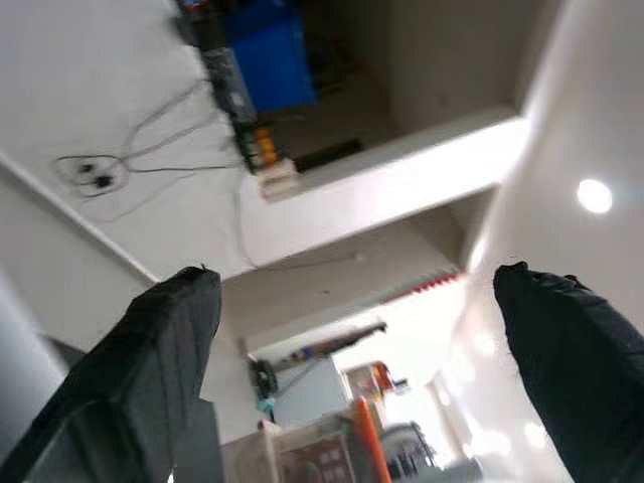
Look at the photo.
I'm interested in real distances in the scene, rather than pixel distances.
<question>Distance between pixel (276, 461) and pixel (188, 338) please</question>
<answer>Approximately 115.6 cm</answer>
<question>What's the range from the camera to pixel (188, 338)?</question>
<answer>Approximately 8.3 cm</answer>
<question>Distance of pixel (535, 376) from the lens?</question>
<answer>Approximately 8.6 cm</answer>
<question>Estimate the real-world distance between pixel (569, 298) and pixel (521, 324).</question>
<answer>Approximately 1.6 cm</answer>
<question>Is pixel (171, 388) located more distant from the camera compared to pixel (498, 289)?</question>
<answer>No</answer>
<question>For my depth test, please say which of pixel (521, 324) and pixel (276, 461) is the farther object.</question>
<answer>Pixel (276, 461)</answer>
